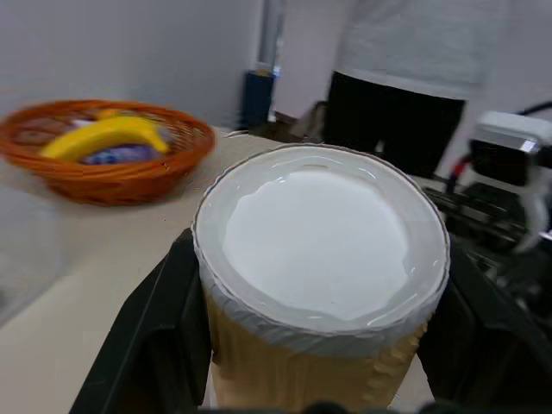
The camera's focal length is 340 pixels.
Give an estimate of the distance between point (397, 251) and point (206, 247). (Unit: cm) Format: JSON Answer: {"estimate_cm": 3.8}
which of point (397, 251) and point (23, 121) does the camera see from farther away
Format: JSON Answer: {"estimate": "point (23, 121)"}
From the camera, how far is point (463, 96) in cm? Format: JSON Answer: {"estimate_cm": 85.5}
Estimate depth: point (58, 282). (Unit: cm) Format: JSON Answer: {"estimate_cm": 32.5}
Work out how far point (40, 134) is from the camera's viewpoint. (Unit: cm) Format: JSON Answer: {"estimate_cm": 47.5}
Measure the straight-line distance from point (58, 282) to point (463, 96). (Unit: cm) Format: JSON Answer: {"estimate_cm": 93.3}
